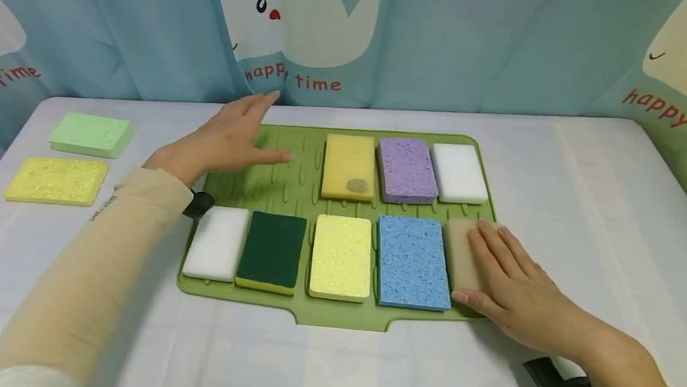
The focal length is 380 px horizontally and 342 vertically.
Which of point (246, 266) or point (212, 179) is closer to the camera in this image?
point (246, 266)

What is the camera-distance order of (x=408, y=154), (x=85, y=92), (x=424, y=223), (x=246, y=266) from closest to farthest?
(x=246, y=266)
(x=424, y=223)
(x=408, y=154)
(x=85, y=92)

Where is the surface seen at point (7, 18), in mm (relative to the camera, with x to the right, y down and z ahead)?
(-490, -283, 478)

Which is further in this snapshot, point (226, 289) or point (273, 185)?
point (273, 185)

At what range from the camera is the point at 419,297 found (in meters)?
0.444

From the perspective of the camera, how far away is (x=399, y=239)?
0.482m

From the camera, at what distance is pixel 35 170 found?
0.488 metres

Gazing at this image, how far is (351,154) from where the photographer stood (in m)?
0.544

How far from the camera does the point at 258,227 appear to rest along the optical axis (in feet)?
1.508

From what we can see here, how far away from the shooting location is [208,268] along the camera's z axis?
43.0cm

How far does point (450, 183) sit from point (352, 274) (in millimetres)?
200

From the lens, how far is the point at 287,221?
467 mm

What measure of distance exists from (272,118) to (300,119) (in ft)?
0.151

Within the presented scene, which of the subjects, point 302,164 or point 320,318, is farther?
point 302,164

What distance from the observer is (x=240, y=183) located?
52.9cm

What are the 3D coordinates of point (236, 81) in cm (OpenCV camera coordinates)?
(-18.3, -21.4, 62.2)

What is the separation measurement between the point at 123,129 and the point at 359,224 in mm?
395

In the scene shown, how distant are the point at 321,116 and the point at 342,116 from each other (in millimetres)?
34

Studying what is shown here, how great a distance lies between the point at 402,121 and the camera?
62.9cm

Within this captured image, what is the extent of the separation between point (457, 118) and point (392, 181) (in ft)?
0.694

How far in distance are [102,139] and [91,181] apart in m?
0.076

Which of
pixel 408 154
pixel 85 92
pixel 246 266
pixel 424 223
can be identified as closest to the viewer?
pixel 246 266

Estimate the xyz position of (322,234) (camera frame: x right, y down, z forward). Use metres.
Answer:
(-0.026, 0.055, 0.467)
